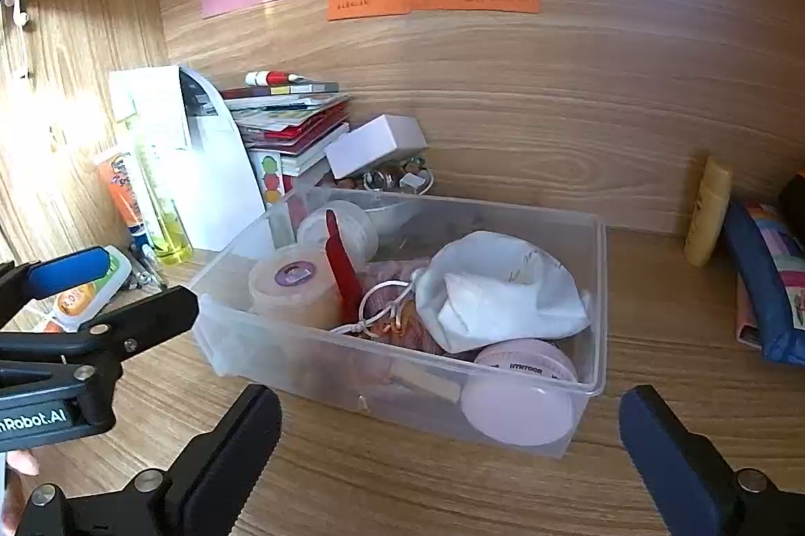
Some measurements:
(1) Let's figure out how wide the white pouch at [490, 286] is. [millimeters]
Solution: About 89 mm.
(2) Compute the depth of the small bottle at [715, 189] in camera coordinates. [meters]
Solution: I'd estimate 0.317 m.
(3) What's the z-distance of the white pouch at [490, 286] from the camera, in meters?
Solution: Roughly 0.220 m from the viewpoint.
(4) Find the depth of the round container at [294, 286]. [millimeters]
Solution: It's about 253 mm away.
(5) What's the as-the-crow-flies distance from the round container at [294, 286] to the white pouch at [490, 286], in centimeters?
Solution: Approximately 12.2 cm.
